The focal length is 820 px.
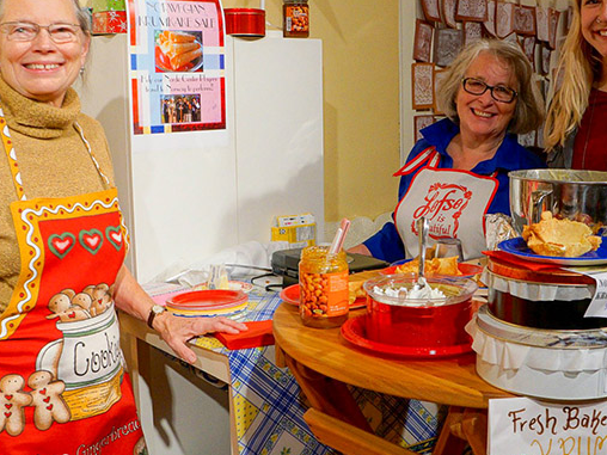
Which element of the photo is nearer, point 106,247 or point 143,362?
point 106,247

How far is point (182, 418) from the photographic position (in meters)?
2.57

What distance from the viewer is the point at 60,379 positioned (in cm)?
173

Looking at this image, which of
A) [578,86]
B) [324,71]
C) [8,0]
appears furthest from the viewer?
[324,71]

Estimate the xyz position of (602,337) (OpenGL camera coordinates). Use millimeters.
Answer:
(438, -160, -1203)

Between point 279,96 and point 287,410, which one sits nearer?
point 287,410

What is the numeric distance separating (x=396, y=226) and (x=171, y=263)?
718mm

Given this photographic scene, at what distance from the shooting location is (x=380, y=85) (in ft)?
11.7

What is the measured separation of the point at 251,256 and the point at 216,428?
572 mm

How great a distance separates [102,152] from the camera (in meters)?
1.92

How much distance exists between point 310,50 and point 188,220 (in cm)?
74

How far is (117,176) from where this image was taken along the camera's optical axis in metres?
2.44

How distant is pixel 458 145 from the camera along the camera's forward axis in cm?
256

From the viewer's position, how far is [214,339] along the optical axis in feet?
6.49

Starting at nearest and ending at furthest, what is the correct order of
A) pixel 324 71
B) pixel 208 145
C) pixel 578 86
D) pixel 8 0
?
1. pixel 8 0
2. pixel 578 86
3. pixel 208 145
4. pixel 324 71

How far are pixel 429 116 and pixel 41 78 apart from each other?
2.45 meters

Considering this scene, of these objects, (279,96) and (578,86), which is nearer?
(578,86)

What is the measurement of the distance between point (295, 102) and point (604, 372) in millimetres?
1743

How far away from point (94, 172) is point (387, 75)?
2.02m

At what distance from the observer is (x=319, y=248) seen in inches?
66.4

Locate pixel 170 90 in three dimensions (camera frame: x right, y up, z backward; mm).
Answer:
(-398, 410, -2422)

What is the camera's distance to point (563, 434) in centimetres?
126

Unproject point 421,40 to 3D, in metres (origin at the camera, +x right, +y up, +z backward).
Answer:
(0.54, 0.87, -3.75)
